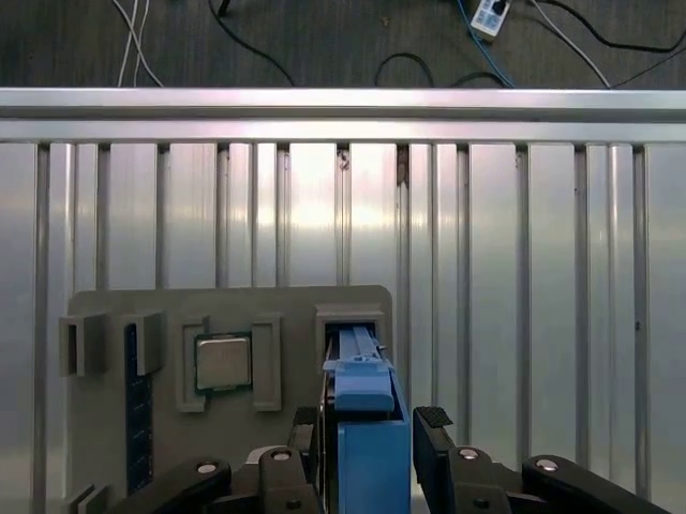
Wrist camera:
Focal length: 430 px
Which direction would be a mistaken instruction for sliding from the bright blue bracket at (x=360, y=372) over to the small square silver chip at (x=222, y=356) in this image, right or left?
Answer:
right
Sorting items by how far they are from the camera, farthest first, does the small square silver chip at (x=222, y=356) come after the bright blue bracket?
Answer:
no
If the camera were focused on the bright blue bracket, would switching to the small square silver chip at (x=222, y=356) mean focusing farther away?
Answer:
yes
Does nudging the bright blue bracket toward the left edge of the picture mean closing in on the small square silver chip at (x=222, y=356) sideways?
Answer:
yes
